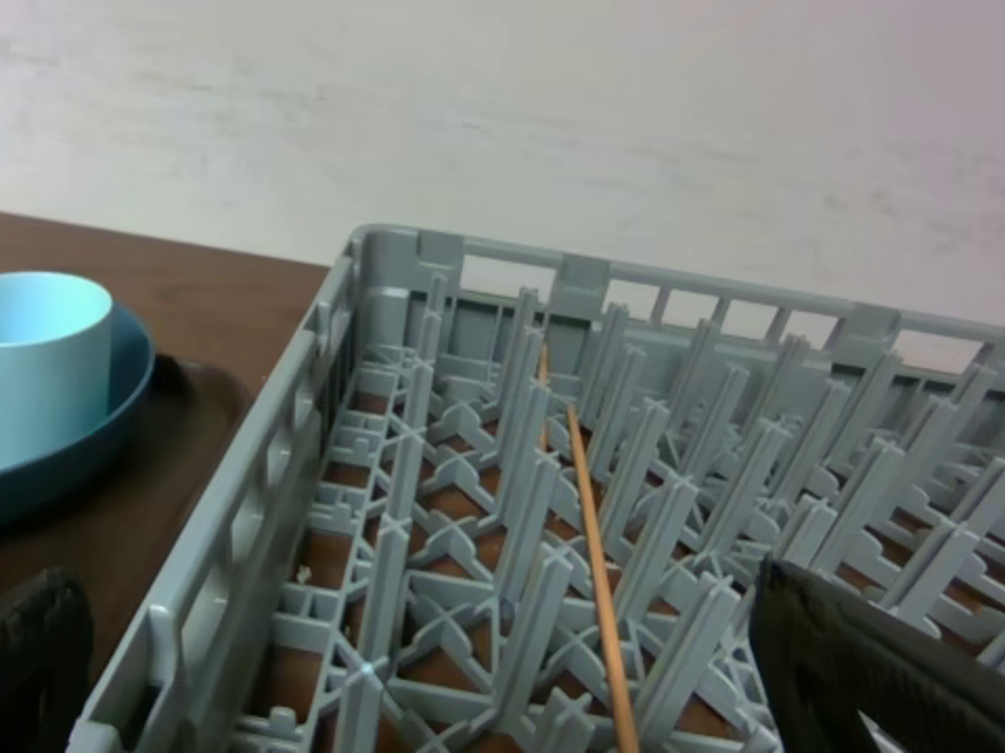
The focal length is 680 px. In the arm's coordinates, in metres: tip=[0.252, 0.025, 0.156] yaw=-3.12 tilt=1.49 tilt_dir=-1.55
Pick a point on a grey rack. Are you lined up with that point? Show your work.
Grey rack: pixel (823, 457)
Where the gripper would land if lowered straight down: below the image
Error right in the image ≈ 0.279 m
Error up in the image ≈ 0.287 m
Image right, in the arm's axes = (cos(yaw), sin(yaw)) = (cos(-3.12), sin(-3.12)) = (-1.000, -0.022)
Image up, in the arm's axes = (-sin(yaw), cos(yaw)) = (0.022, -1.000)
Move = error right · image right + error up · image up = 0.279 · (-1.000, -0.022) + 0.287 · (0.022, -1.000) = (-0.273, -0.293) m
New position = tip + move = (0.252, 0.025) + (-0.273, -0.293) = (-0.021, -0.268) m
Length of the move = √((-0.273)² + (-0.293)²) = 0.400 m
Lined up (within 0.02 m)? 0.400 ≥ 0.02, so no
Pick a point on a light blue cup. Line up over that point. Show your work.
Light blue cup: pixel (42, 367)
Where the gripper would land if lowered straight down: below the image
Error right in the image ≈ -0.149 m
Error up in the image ≈ 0.184 m
Image right, in the arm's axes = (cos(yaw), sin(yaw)) = (cos(-3.12), sin(-3.12)) = (-1.000, -0.022)
Image up, in the arm's axes = (-sin(yaw), cos(yaw)) = (0.022, -1.000)
Move = error right · image right + error up · image up = -0.149 · (-1.000, -0.022) + 0.184 · (0.022, -1.000) = (0.153, -0.181) m
New position = tip + move = (0.252, 0.025) + (0.153, -0.181) = (0.405, -0.156) m
Length of the move = √(0.153² + (-0.181)²) = 0.237 m
Lined up before moving (within 0.02 m)? 0.237 ≥ 0.02, so no
